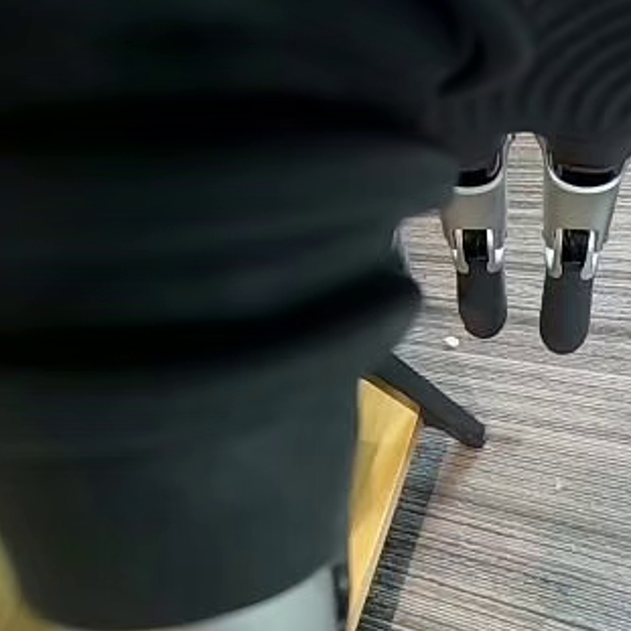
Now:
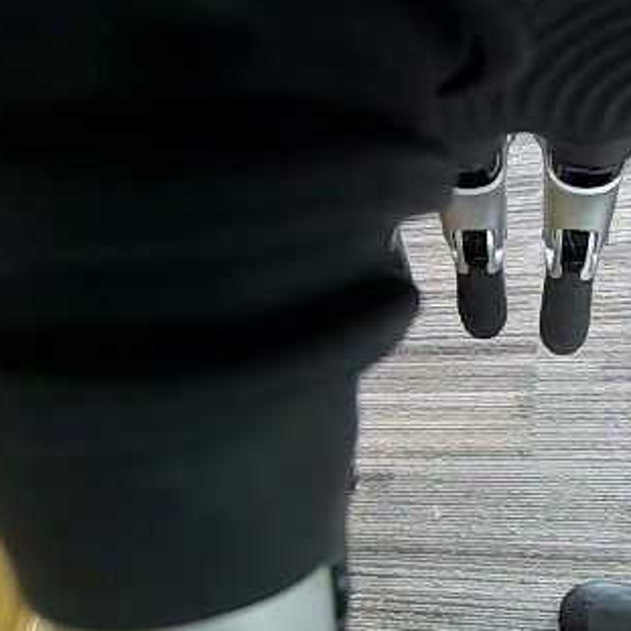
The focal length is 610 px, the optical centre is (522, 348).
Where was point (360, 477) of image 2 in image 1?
[486, 439]
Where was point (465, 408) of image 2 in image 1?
[599, 388]
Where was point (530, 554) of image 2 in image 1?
out of view
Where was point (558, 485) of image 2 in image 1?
out of view
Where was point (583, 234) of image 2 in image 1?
on the gripper
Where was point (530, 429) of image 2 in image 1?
out of view
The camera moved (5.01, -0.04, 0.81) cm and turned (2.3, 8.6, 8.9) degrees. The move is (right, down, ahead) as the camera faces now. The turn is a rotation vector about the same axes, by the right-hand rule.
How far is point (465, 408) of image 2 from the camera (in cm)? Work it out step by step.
Same point in image 1: (599, 388)
Lens distortion: small
Without the rotation = (599, 388) rotated by (-2.3, -8.6, -8.9) degrees = (515, 407)
Shift in x = 515 − 465 = 50 px
Pixels from centre = 515 − 522 = -7 px
Depth = (focal length × move right − pixels from centre × move ahead) ÷ shift = (610 × 5.01 − (-7) × 0.81) ÷ 50 = (3056.1 − (-5.67)) ÷ 50 = 3061.77 ÷ 50 = 61.2 cm
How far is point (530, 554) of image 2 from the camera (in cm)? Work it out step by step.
Same point in image 1: out of view, so can't triangulate
Depth ≈ 55.2 cm
